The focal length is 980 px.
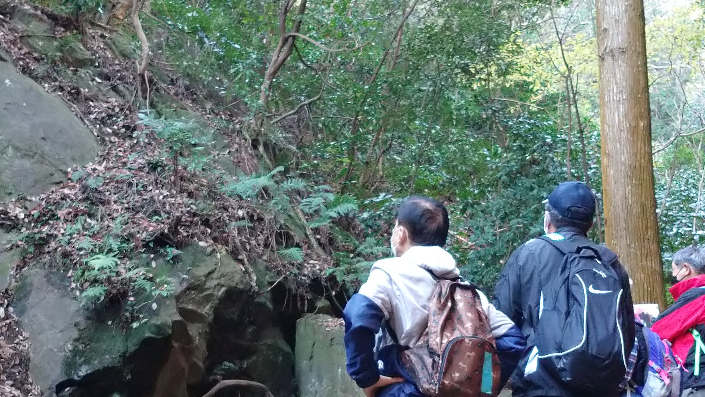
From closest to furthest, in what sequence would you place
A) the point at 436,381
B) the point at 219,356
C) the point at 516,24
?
the point at 436,381, the point at 219,356, the point at 516,24

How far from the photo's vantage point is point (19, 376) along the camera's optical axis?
7704 mm

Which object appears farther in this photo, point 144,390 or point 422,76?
point 422,76

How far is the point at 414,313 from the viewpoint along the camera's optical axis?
4317mm

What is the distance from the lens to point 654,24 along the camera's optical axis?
32.1m

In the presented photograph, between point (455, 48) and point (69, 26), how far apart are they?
5.29 m

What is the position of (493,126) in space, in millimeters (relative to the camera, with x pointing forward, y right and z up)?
(14070, 2006, 1015)

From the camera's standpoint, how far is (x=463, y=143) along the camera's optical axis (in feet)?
42.4

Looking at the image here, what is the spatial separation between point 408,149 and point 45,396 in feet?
22.3

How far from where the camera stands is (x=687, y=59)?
2740 centimetres

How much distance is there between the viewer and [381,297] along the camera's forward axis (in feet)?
14.0

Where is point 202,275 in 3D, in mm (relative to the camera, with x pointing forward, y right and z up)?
(8691, -1340, -692)

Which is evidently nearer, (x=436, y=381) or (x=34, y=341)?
(x=436, y=381)

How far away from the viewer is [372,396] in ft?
14.2

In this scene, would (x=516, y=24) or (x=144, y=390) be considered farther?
(x=516, y=24)

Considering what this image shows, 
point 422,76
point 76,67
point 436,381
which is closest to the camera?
point 436,381

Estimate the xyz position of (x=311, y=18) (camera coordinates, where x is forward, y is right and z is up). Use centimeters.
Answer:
(1434, -60, 258)

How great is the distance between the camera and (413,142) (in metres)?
13.2

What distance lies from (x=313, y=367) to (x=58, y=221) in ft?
8.92

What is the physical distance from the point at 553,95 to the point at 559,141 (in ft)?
4.80

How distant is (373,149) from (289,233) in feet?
11.6

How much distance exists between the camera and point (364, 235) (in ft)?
38.1

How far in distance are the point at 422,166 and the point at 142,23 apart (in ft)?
15.2
